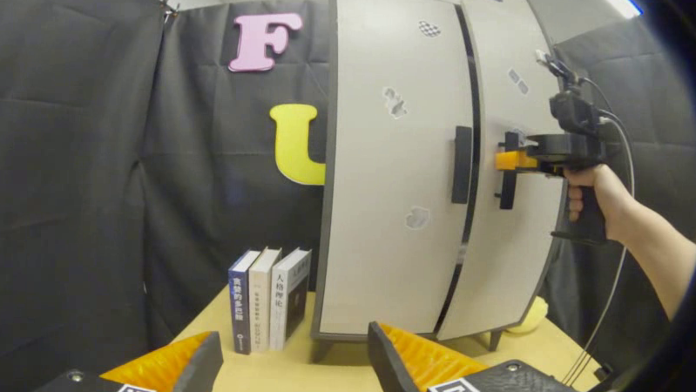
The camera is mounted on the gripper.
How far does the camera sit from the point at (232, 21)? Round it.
94 centimeters
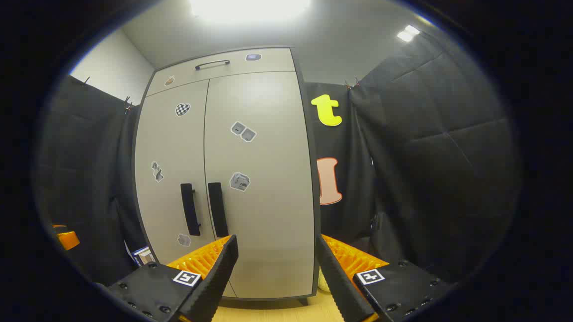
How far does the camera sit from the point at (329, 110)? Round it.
104 centimeters
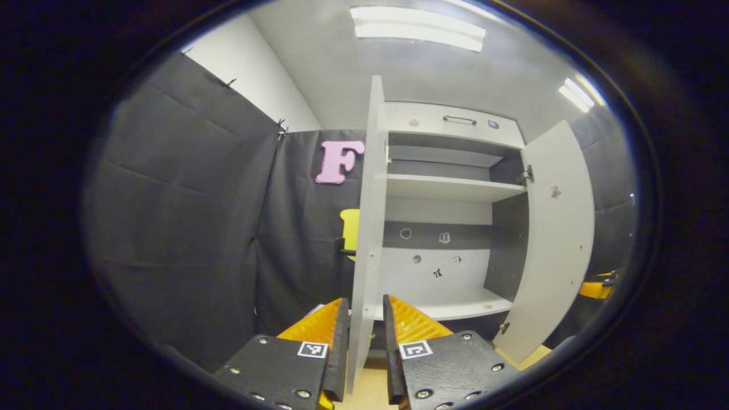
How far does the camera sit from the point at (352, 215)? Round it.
90 centimeters
